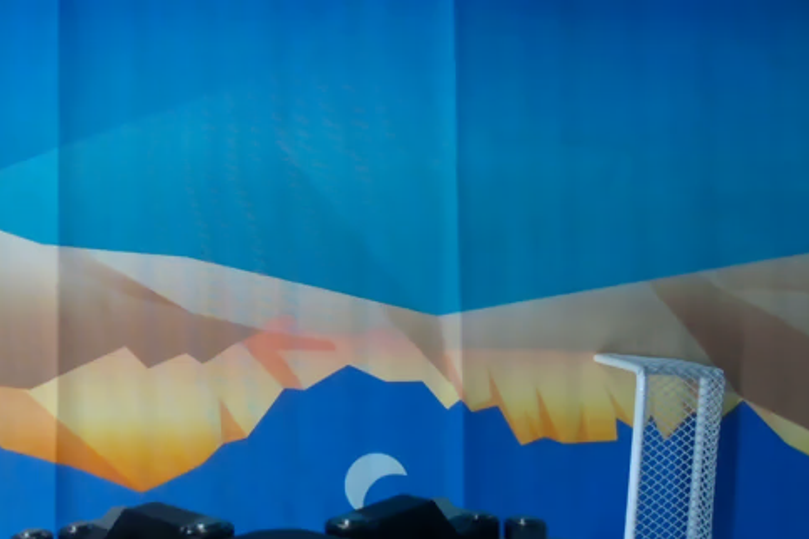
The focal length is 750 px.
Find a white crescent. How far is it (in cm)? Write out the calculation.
Location: (376, 466)
Opposite edges: (345, 493), (392, 458)
Size in the image = sqrt((392 - 345)^2 + (493 - 458)^2) = 59 px
True size: about 3.3 cm
Distance = focal length * true size / size in the image = 750 * 3.3 / 59 = 41.9 cm
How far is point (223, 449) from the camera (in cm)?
43.0
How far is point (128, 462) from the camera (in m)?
0.429
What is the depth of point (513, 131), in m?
0.433
